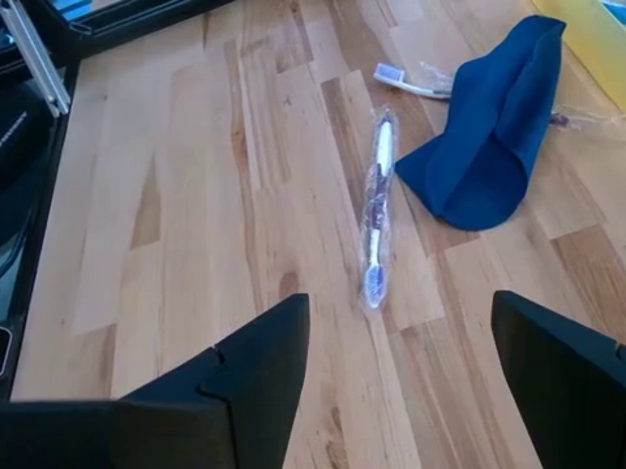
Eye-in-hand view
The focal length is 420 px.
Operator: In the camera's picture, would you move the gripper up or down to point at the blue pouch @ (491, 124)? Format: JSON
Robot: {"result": "up"}
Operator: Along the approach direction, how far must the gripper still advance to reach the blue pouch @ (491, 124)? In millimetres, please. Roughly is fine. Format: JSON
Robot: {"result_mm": 249}
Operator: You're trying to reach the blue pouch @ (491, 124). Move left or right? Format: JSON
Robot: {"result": "right"}
